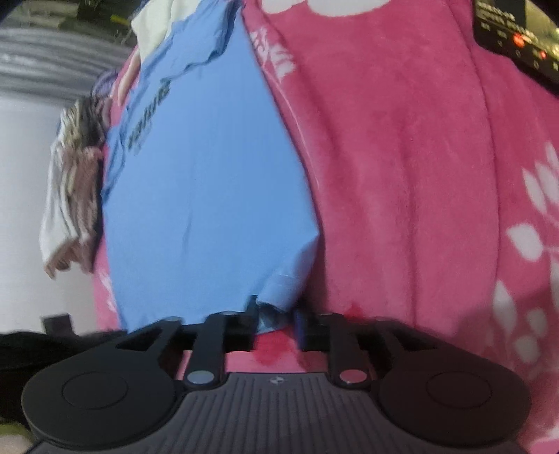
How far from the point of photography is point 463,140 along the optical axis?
0.10 metres

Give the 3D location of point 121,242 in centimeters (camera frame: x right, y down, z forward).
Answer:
(-27.3, 1.0, 40.0)

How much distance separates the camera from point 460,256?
0.10 meters

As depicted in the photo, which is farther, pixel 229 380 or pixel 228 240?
pixel 228 240

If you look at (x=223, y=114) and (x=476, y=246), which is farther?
(x=223, y=114)

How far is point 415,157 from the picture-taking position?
11.5 cm

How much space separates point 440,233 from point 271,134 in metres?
0.13

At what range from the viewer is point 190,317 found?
23.8 centimetres

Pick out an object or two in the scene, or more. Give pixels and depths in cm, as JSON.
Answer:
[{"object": "blanket", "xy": [419, 174], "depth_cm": 11.4}, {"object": "shirt", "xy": [209, 191], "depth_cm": 22.5}]

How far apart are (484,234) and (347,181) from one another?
8.0 cm

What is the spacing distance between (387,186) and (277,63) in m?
0.14

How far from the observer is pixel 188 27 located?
333 millimetres

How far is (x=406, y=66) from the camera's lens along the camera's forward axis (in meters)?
0.12

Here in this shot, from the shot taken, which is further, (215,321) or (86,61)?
(86,61)

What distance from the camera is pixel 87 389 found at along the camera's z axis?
4.1 cm

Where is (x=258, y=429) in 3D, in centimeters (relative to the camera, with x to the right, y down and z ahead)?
(-0.4, 3.7, 4.0)

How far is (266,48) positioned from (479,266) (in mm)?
230

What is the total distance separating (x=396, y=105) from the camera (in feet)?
0.40
